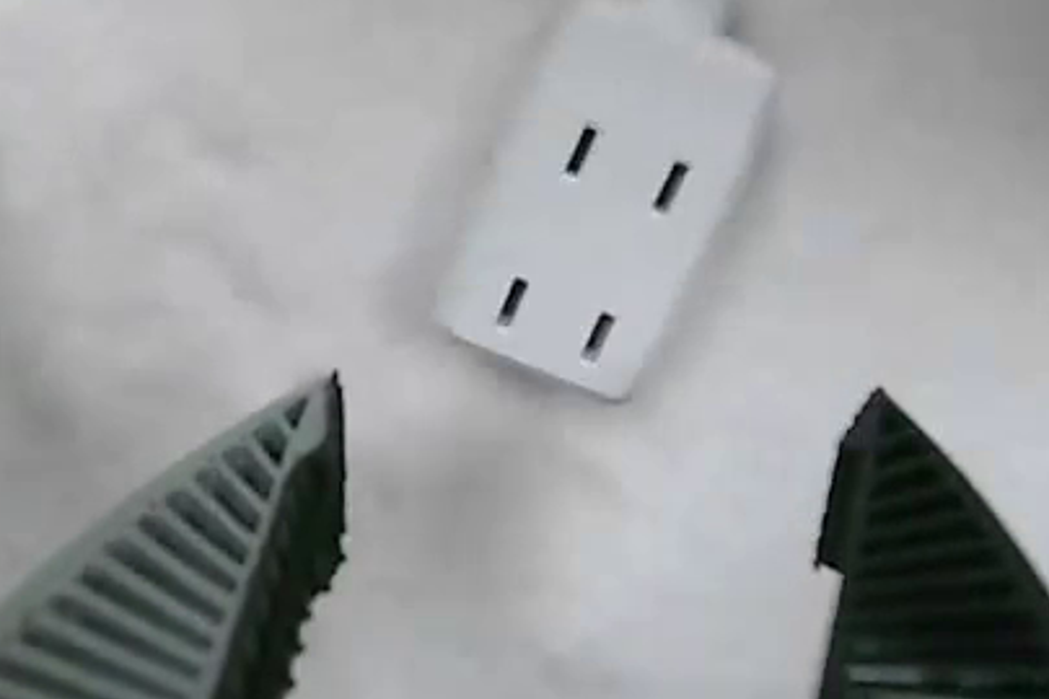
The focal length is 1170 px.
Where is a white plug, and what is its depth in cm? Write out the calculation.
Position in the image: (625, 156)
Opposite edges: (518, 117), (719, 219)
Apparent size = sqrt((719 - 518)^2 + (219 - 117)^2) = 225 px
Physical size ≈ 3.0 cm
Depth = focal length * physical size / apparent size = 1170 * 3.0 / 225 = 15.6 cm
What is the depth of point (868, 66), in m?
0.156
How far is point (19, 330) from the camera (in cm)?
18.3
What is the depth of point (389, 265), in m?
0.173
